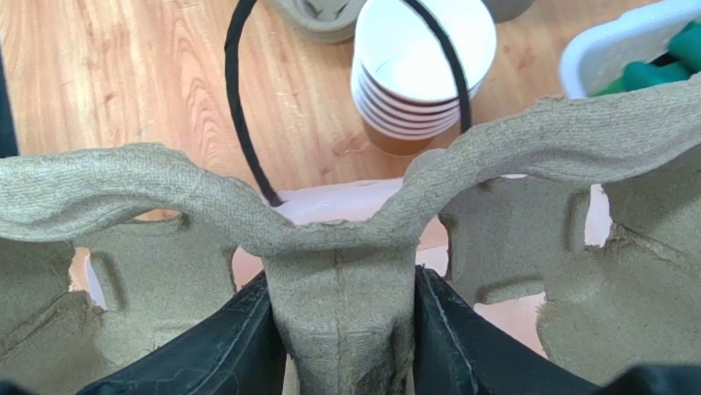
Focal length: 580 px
Question: Do you know how far the fingertips are from the pulp cup carrier seen at [339, 294]?
Answer: 4.2 cm

